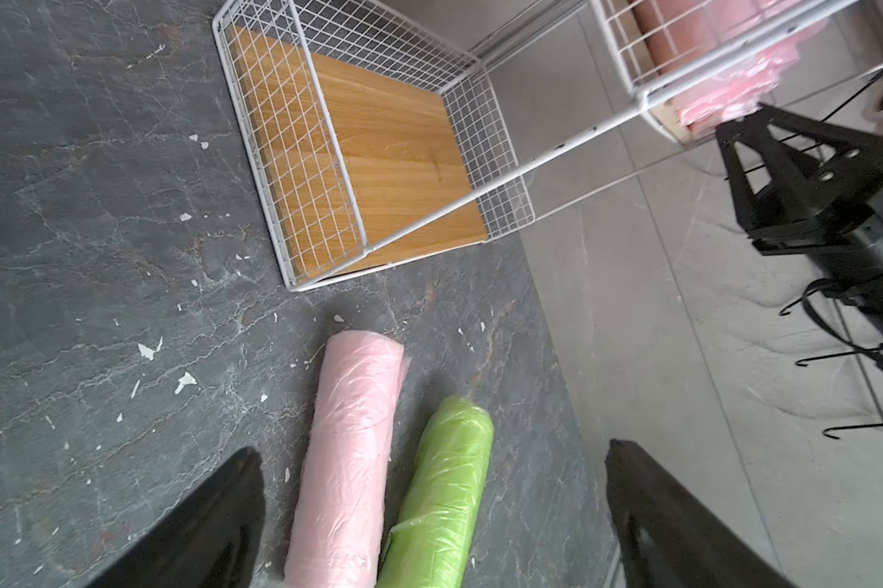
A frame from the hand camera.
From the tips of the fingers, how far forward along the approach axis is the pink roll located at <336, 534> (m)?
0.068 m.
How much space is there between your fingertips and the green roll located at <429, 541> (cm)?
21.6 cm.
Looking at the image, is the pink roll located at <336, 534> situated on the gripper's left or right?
Left.
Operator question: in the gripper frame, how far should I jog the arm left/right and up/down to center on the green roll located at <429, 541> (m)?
Left: 0.006 m, down: 0.195 m.
